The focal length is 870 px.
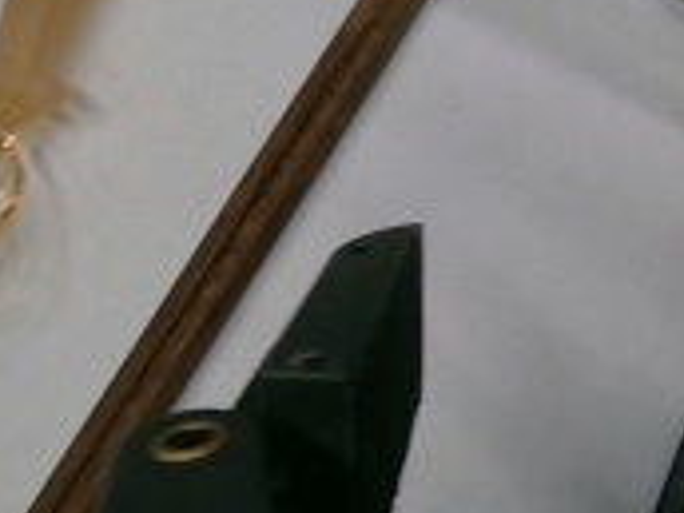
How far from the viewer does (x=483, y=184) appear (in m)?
0.170

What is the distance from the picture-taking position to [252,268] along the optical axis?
0.173m

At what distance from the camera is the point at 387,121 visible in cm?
18.5

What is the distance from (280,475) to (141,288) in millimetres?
108

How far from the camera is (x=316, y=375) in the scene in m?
0.074

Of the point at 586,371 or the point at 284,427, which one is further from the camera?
the point at 586,371

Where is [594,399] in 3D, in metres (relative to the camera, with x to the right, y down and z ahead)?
(0.042, 0.024, 0.141)

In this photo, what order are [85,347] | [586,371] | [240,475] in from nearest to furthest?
[240,475] → [586,371] → [85,347]

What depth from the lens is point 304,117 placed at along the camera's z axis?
18.7cm

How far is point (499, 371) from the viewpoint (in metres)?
0.149

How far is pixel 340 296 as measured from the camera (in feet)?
0.293

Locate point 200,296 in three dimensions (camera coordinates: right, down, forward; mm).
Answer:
(-25, 7, 171)

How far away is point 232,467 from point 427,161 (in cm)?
11.6

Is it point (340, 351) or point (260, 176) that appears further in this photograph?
point (260, 176)

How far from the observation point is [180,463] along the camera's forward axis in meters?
0.071

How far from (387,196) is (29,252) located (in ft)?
0.240

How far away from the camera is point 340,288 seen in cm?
9.1

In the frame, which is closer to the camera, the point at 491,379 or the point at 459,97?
the point at 491,379

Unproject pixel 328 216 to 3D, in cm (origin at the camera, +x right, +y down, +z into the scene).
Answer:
(-0.2, -0.8, 17.6)

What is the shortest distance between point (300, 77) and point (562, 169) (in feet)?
0.211

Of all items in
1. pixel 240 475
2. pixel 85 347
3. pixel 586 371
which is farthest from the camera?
pixel 85 347

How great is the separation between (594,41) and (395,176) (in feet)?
0.179

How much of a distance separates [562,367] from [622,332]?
13 mm
